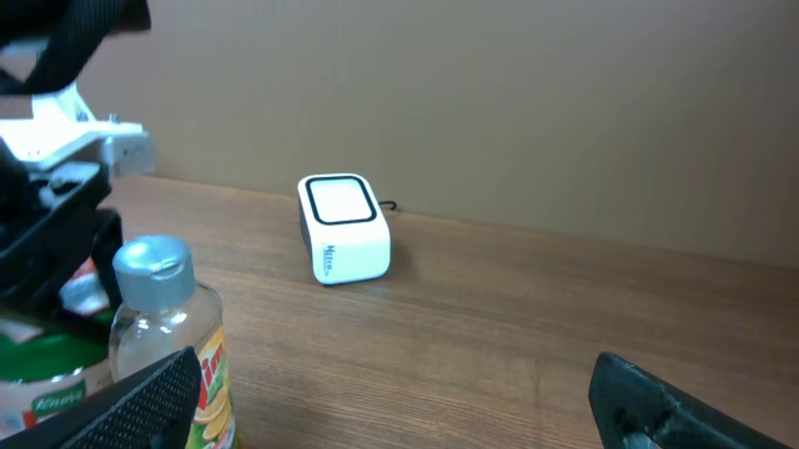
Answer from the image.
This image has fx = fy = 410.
What's the approach distance from the fingertips to the bottle at [167, 319]? Reply in plain English.
Answer: Close to 3.0 in.
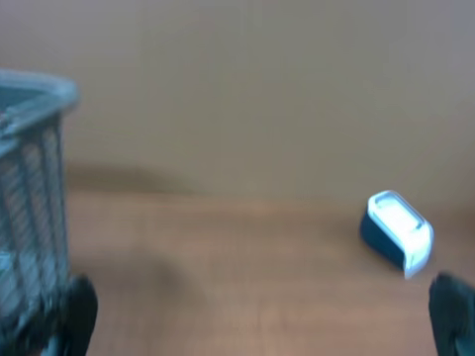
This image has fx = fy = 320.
What's the approach distance from the fingertips to the basket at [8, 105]? Reply in plain English.
Answer: Close to 11.6 in.
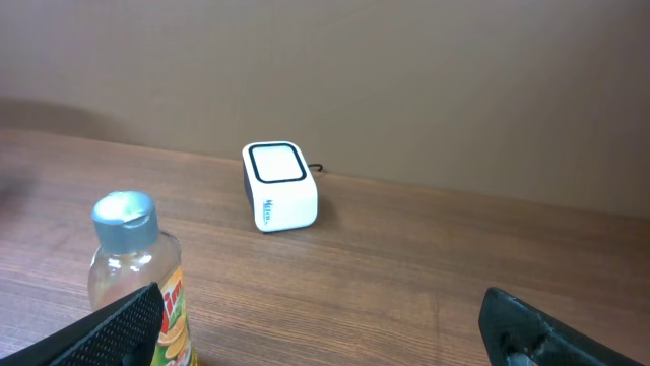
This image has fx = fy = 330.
What's the approach distance from the fingertips to the bottle? Reply in plain English.
Answer: Close to 3.0 in.
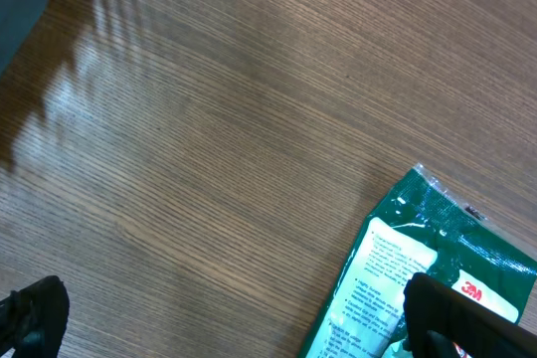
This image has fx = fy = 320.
What's the approach distance from the fingertips to the green packet? Reply in plain English.
Answer: Close to 4.5 in.
